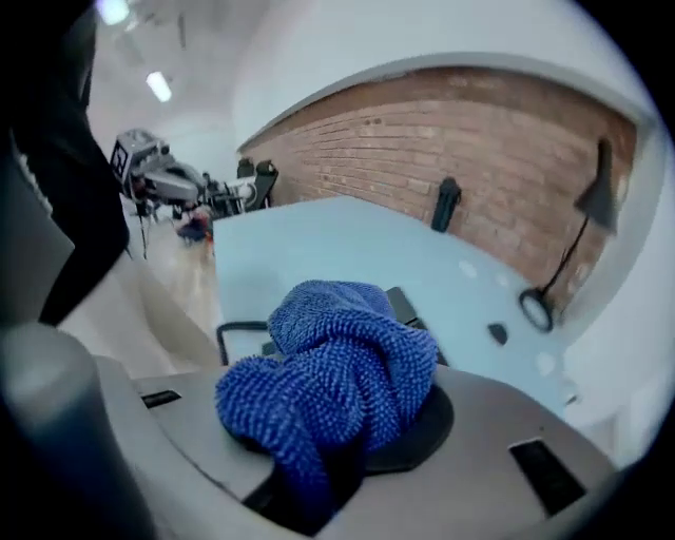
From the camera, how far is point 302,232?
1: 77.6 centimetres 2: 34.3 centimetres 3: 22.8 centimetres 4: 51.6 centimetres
4
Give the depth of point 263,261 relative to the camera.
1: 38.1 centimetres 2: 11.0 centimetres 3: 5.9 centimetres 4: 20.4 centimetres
1
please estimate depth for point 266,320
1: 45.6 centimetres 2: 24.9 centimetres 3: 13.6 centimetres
2
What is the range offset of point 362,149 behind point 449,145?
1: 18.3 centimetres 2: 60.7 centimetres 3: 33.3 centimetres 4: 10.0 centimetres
3
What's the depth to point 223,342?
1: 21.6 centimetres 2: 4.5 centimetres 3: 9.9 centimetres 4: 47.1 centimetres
1
